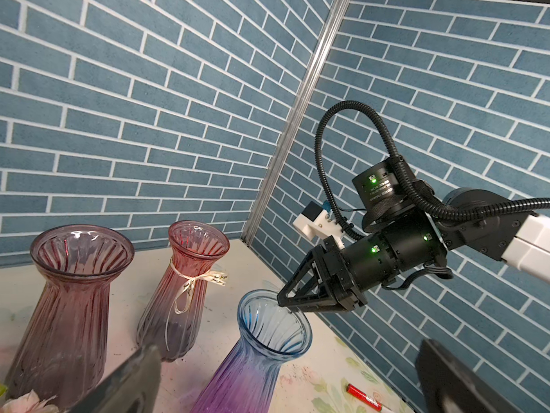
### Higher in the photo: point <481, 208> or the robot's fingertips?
Point <481, 208>

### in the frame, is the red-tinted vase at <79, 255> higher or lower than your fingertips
Higher

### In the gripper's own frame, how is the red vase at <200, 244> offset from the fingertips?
Left by 14.6 centimeters; down by 17.8 centimeters; forward by 31.2 centimeters

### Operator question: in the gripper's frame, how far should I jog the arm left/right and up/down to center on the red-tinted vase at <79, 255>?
Left by 25.2 centimeters; down by 11.3 centimeters

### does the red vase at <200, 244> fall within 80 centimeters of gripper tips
Yep

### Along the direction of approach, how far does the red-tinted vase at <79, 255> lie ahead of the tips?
20.2 centimeters

